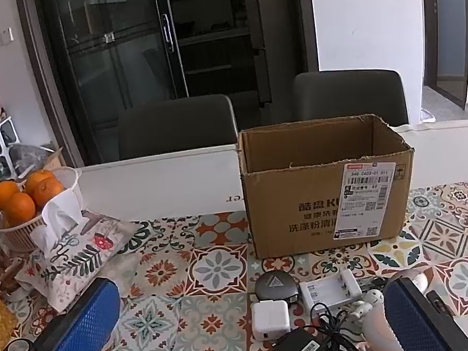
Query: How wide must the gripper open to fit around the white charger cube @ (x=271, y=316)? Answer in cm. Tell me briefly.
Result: Roughly 4.4 cm.
